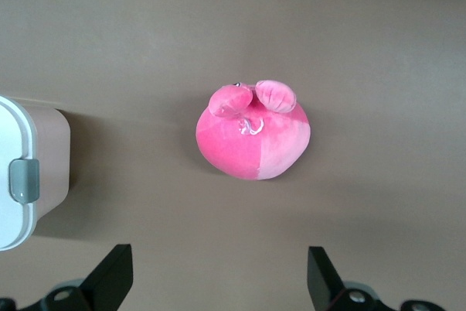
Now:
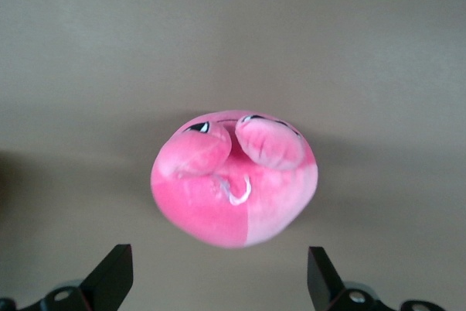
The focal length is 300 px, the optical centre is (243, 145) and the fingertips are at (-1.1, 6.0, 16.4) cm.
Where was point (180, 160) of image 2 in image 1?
[224, 99]
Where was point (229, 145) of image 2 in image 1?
[251, 96]
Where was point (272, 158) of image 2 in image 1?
[276, 101]
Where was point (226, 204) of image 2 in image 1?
[247, 136]
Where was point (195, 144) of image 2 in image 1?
[233, 90]
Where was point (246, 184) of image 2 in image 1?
[261, 122]
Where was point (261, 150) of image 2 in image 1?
[270, 96]
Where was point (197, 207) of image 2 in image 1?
[228, 141]
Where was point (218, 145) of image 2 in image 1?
[245, 92]
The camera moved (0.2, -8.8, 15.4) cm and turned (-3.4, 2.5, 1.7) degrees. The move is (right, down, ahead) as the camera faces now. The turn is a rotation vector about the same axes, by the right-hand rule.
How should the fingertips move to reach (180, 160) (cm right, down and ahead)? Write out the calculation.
Match in image 1: (224, 99)
Lens distortion: small
With the camera's turn undone = (224, 99) rotated by (3.4, -2.5, -1.7) degrees = (209, 81)
Parallax in y = 81 − 160 = -79 px
Pixels from centre = 81 − 145 = -64 px
Depth = (focal length × move down − pixels from centre × move ahead) ÷ parallax = (300 × (-8.8) − (-64) × 15.4) ÷ (-79) = (-2640 − (-985.6)) ÷ (-79) = -1654.4 ÷ (-79) = 20.9 cm
Right of the camera = (x − centre x) × depth ÷ focal length = (180 − 243) × 20.9 ÷ 300 = -4.4 cm
Down from the camera = (y − centre y) × depth ÷ focal length = (160 − 145) × 20.9 ÷ 300 = 1.0 cm
Offset = (right, down, depth) − fingertips = (-4.4, 1.0, 20.9) − (-1.1, 6.0, 16.4) = (-3.3, -5.0, 4.5) cm
Is that point where the fingertips would close? no
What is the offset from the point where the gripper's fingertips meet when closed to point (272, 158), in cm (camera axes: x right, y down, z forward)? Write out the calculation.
Match in image 1: (276, 101)
Lens distortion: small
With the camera's turn undone = (276, 101) rotated by (3.4, -2.5, -1.7) degrees = (261, 82)
Parallax in y = 82 − 158 = -76 px
Pixels from centre = 82 − 145 = -63 px
Depth = (focal length × move down − pixels from centre × move ahead) ÷ parallax = (300 × (-8.8) − (-63) × 15.4) ÷ (-76) = (-2640 − (-970.2)) ÷ (-76) = -1669.8 ÷ (-76) = 22.0 cm
Right of the camera = (x − centre x) × depth ÷ focal length = (272 − 243) × 22.0 ÷ 300 = 2.1 cm
Down from the camera = (y − centre y) × depth ÷ focal length = (158 − 145) × 22.0 ÷ 300 = 1.0 cm
Offset = (right, down, depth) − fingertips = (2.1, 1.0, 22.0) − (-1.1, 6.0, 16.4) = (3.2, -5.0, 5.6) cm
Is that point where the fingertips would close? no
